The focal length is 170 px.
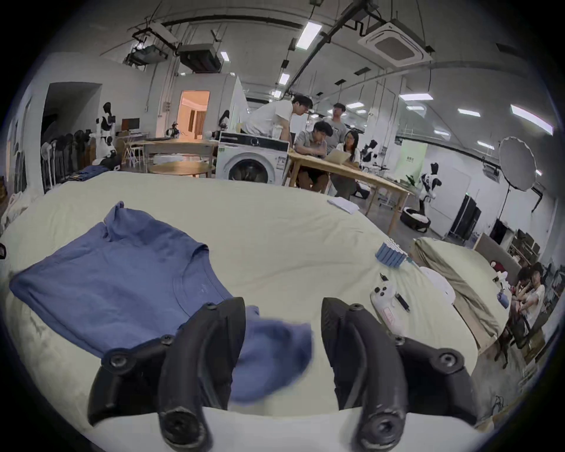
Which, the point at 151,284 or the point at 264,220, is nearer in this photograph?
the point at 151,284

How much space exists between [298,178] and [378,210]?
2.470 m

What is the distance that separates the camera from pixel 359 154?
2.105 meters

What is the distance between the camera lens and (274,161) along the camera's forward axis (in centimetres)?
134.7

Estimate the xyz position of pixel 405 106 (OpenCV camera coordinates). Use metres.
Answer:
(5.052, -4.938, 4.460)

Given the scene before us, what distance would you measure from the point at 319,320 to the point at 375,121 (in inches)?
278.16

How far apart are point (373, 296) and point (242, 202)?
556 millimetres

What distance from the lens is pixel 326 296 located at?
12.59 inches

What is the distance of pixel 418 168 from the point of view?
332.2 cm

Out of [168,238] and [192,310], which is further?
[168,238]

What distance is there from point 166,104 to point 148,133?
124.9 centimetres

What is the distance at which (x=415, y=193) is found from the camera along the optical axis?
118.58 inches

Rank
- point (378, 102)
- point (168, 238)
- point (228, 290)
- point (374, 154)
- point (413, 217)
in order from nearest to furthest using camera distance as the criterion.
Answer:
point (228, 290) → point (168, 238) → point (413, 217) → point (374, 154) → point (378, 102)

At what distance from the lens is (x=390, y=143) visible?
5.141 m

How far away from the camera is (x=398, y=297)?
0.336 meters

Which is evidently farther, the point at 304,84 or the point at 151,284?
the point at 304,84

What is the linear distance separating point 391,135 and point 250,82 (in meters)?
6.727

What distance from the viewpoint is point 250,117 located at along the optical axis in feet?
5.340

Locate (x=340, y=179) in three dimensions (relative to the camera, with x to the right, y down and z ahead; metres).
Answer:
(0.820, -0.660, 2.228)

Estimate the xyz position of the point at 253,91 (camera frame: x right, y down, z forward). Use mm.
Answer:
(-1412, -6500, 6293)

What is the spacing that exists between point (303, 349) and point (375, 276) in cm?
31.2

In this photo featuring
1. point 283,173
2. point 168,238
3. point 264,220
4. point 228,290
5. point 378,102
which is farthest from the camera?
point 378,102

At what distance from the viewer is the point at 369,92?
15.728ft
